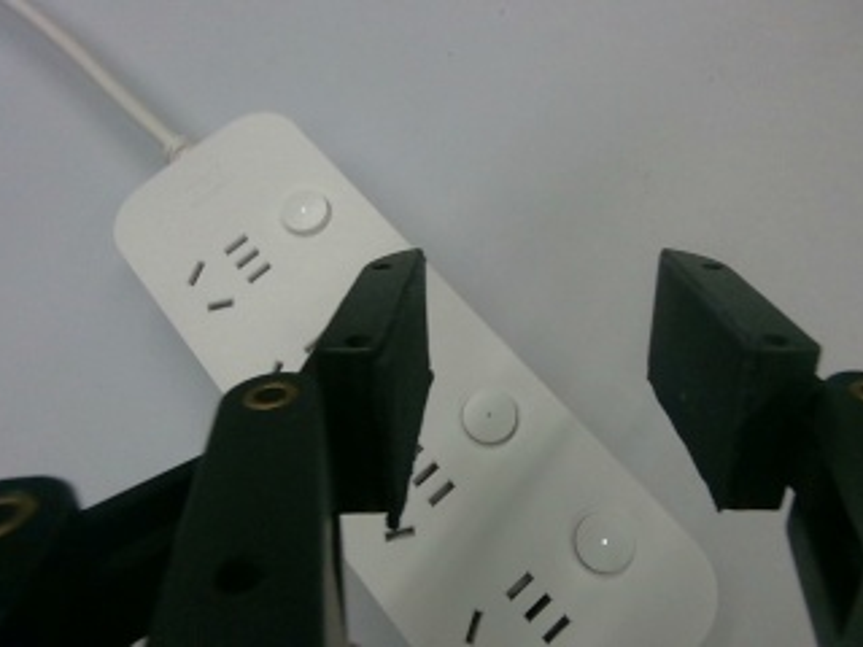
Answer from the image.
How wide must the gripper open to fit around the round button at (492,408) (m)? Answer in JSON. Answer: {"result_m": 0.014}
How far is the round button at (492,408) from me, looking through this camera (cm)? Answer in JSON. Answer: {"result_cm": 15.1}
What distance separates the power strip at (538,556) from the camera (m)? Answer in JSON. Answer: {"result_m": 0.140}
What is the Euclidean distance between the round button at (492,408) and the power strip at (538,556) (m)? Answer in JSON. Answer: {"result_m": 0.037}
